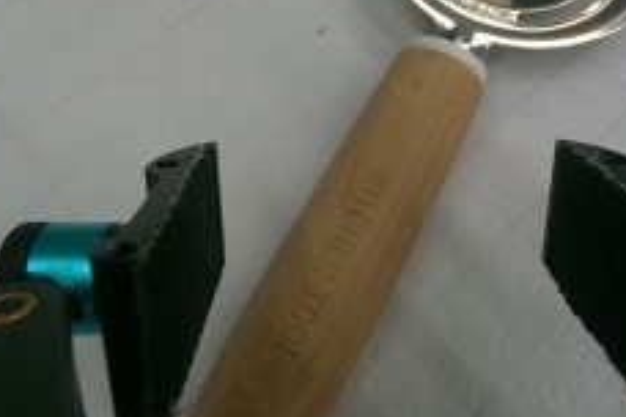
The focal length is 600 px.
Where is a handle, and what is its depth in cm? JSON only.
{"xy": [306, 325], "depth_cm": 10.5}
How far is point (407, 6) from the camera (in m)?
0.158
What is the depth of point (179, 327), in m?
0.078
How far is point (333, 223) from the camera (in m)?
0.112
